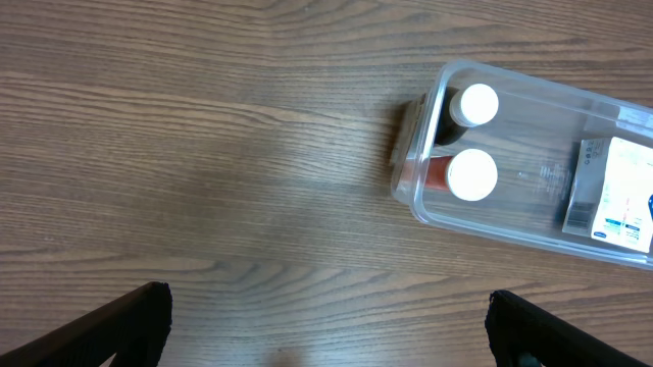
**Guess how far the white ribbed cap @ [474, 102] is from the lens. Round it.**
Close to 24 centimeters.

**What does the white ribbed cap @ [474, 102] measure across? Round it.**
Something like 3 centimeters.

